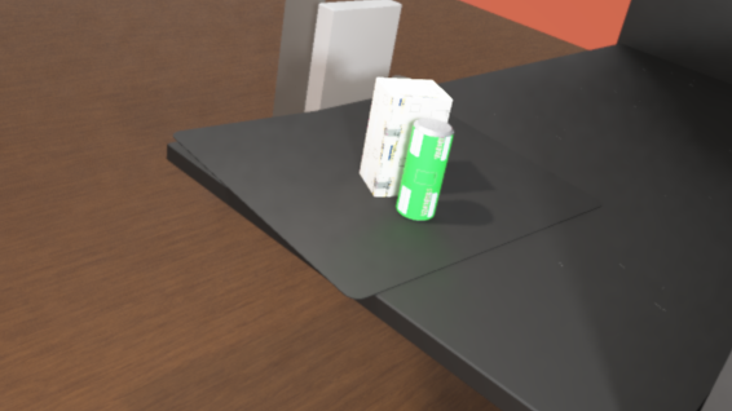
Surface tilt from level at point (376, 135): 90 degrees
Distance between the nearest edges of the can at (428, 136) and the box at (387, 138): 1.7 cm
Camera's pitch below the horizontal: 30 degrees
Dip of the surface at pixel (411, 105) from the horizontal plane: 88 degrees
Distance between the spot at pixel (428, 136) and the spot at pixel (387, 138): 7.9 cm
